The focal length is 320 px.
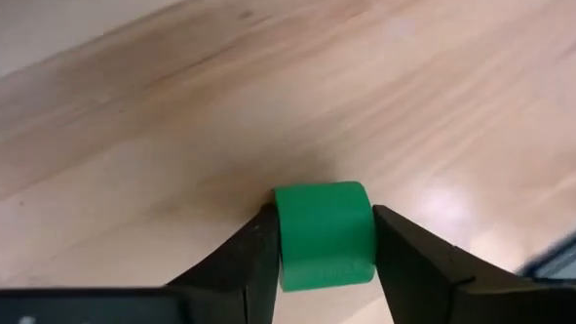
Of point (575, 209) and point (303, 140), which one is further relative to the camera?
point (575, 209)

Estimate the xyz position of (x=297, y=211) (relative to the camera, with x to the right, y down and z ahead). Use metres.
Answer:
(0.003, 0.015, 0.096)

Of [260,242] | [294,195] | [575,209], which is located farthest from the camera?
[575,209]

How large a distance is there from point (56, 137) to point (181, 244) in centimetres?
4.9

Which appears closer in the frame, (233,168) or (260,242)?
(260,242)

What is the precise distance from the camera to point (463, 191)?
143 mm

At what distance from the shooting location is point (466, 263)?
2.51 inches

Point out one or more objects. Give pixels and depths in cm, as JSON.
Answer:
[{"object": "small green block", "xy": [322, 235], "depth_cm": 9.3}]

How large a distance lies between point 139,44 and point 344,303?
0.131 metres

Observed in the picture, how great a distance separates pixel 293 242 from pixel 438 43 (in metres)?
0.085

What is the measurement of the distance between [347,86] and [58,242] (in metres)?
0.102

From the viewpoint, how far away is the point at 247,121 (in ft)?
0.325

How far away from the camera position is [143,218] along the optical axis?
0.100 meters

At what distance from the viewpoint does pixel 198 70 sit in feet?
0.293

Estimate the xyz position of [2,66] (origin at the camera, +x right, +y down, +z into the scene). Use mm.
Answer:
(-68, -22, 75)

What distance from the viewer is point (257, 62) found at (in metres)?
0.094

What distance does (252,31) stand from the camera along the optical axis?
90 millimetres

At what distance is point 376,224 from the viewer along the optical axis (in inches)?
3.73
